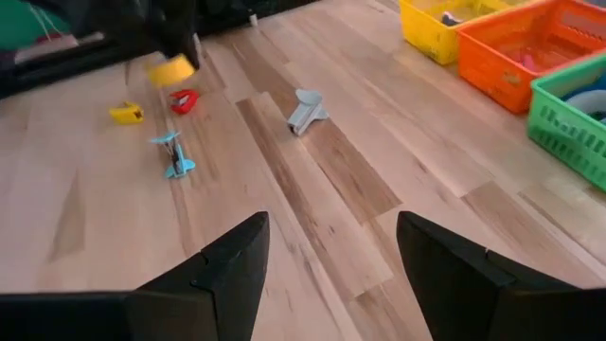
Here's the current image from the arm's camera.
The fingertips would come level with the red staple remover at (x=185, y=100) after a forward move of 30.4 cm.
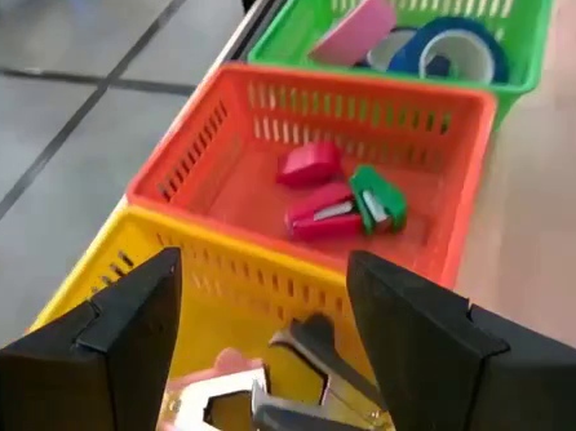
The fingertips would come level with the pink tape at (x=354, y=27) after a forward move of 19.5 cm.
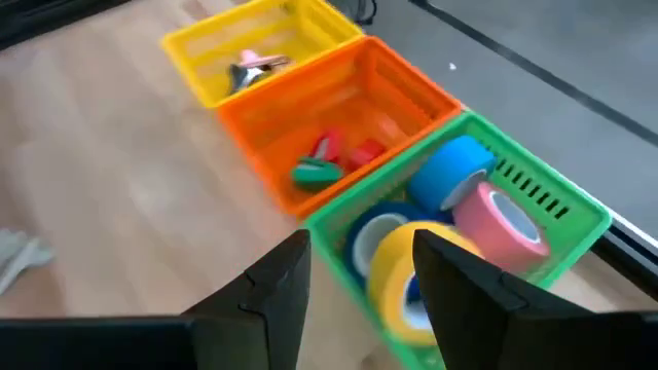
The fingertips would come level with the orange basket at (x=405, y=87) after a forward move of 19.4 cm.
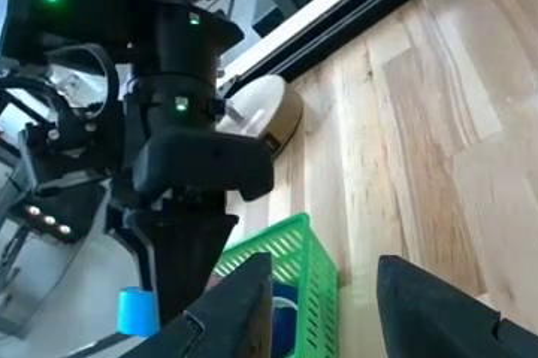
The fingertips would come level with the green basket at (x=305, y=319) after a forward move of 15.7 cm.
